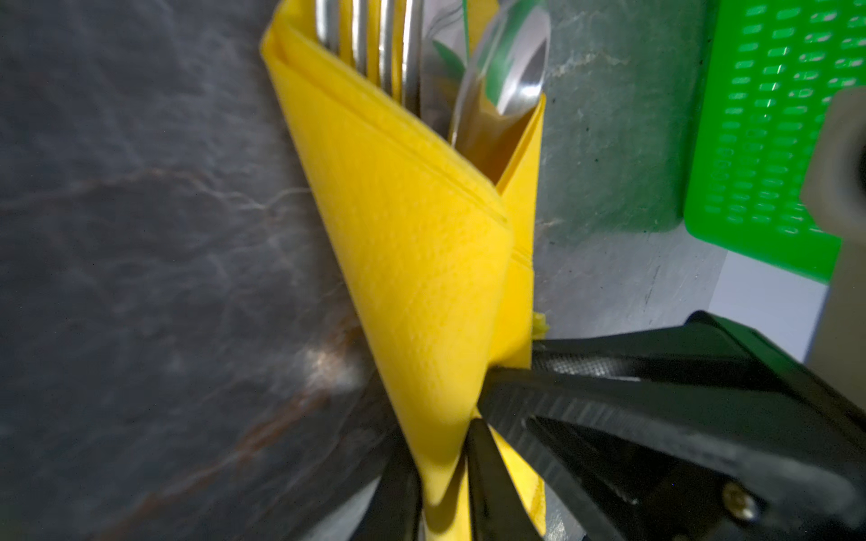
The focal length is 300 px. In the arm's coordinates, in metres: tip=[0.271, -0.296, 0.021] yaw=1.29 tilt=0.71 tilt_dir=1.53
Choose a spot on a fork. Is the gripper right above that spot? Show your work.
Fork: at (386, 45)
Going straight down, the gripper lands at: (421, 427)
Offset right in the image ≈ -0.010 m
Offset up in the image ≈ 0.097 m
Image right, in the arm's axes = (cos(yaw), sin(yaw)) = (cos(1.29), sin(1.29)) = (0.277, 0.961)
Image up, in the arm's axes = (-sin(yaw), cos(yaw)) = (-0.961, 0.277)
Move = offset right × image right + offset up × image up = -0.010 × (0.277, 0.961) + 0.097 × (-0.961, 0.277) = (-0.096, 0.017) m
Target = tip + move = (0.271, -0.296) + (-0.096, 0.017) = (0.175, -0.279) m
Length of the move = √((-0.096)² + 0.017²) = 0.097 m
Lined up (within 0.02 m)? 0.097 ≥ 0.02, so no
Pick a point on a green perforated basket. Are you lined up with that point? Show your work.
Green perforated basket: at (760, 139)
Going straight down, the gripper lands at: (421, 427)
Offset right in the image ≈ 0.204 m
Offset up in the image ≈ 0.088 m
Image right, in the arm's axes = (cos(yaw), sin(yaw)) = (cos(1.29), sin(1.29)) = (0.277, 0.961)
Image up, in the arm's axes = (-sin(yaw), cos(yaw)) = (-0.961, 0.277)
Move = offset right × image right + offset up × image up = 0.204 × (0.277, 0.961) + 0.088 × (-0.961, 0.277) = (-0.028, 0.220) m
Target = tip + move = (0.271, -0.296) + (-0.028, 0.220) = (0.243, -0.076) m
Length of the move = √((-0.028)² + 0.220²) = 0.222 m
Lined up (within 0.02 m)? 0.222 ≥ 0.02, so no
